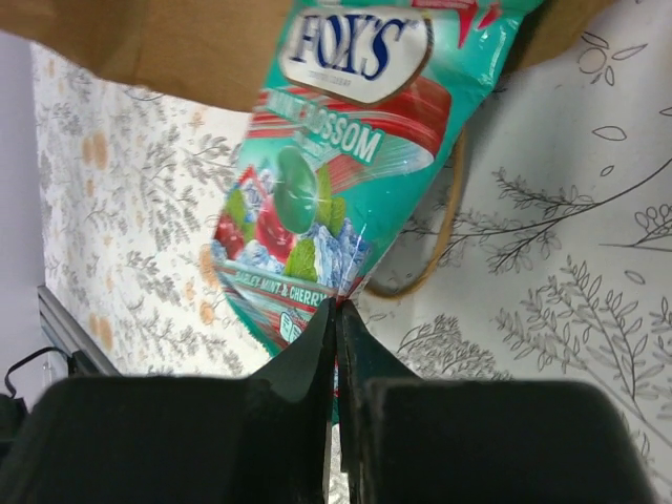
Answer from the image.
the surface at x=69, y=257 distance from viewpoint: 52.7 cm
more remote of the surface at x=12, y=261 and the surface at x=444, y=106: The surface at x=12, y=261
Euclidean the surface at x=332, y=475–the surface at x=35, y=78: 67.2 cm
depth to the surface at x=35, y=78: 54.0 cm
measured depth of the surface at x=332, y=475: 8.1 cm
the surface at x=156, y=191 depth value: 33.5 cm
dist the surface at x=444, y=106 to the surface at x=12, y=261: 73.8 cm
